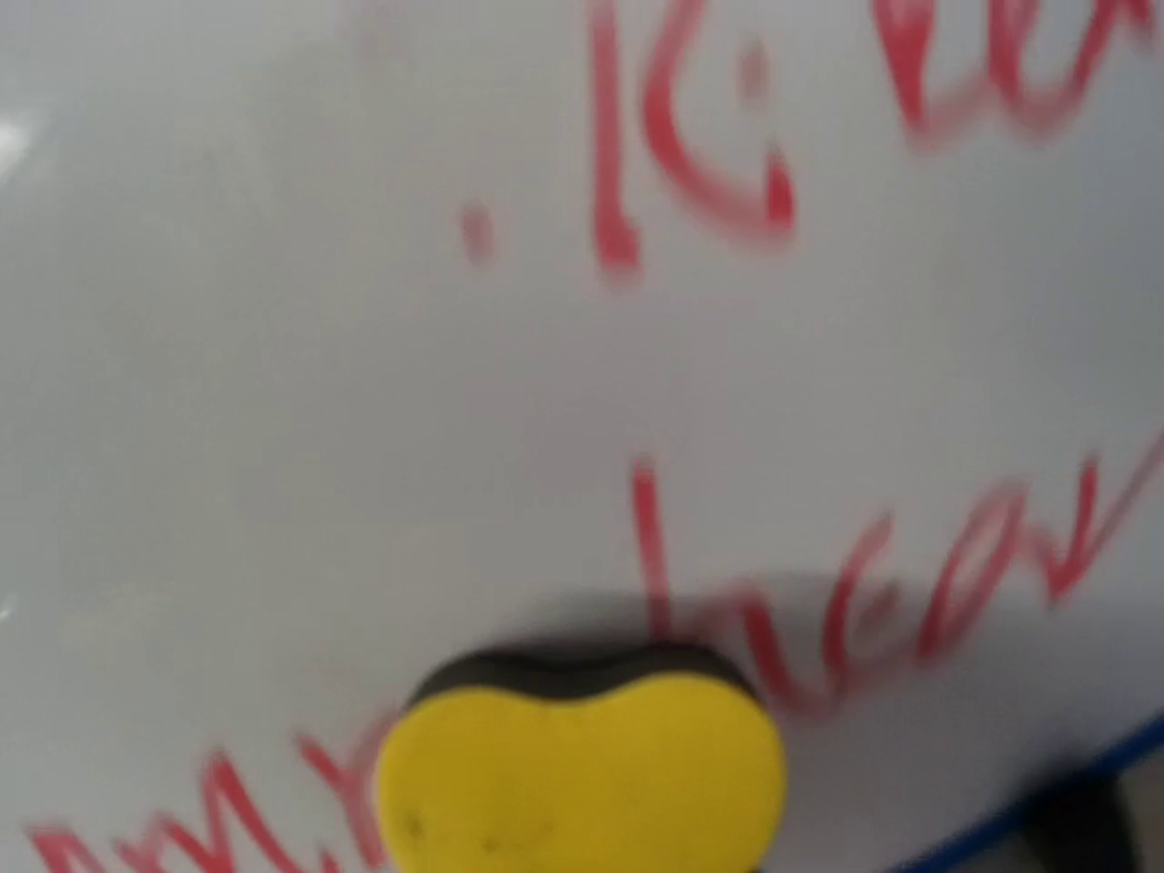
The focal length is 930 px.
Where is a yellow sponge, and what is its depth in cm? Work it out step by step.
Location: (582, 766)
Edge pixels: (379, 756), (784, 756)
Apparent size = 784 − 379 = 405 px
Real size ≈ 3.7 cm
Depth = focal length × real size / apparent size = 930 × 3.7 / 405 = 8.5 cm
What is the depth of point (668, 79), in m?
0.079
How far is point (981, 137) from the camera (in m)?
0.083
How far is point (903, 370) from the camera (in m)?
0.090
